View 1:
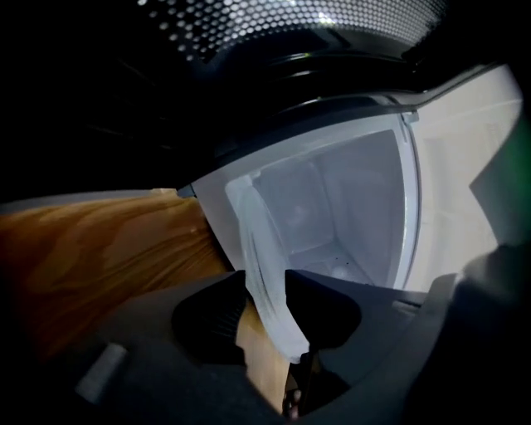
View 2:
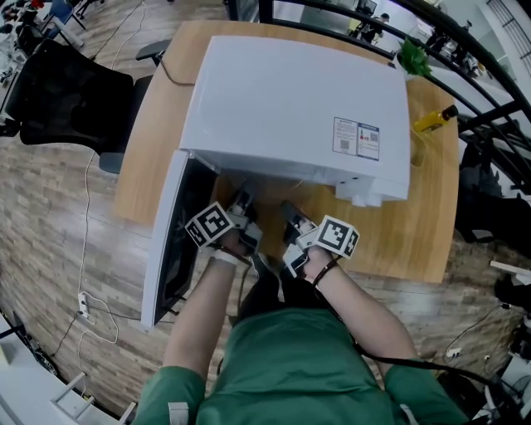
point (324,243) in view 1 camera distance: 16.3 inches.
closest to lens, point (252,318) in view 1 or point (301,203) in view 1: Point (252,318) in view 1.
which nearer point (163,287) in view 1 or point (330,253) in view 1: Point (163,287) in view 1.
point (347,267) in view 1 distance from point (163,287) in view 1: 15.1 inches.
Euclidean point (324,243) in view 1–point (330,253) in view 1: 2.0 inches.
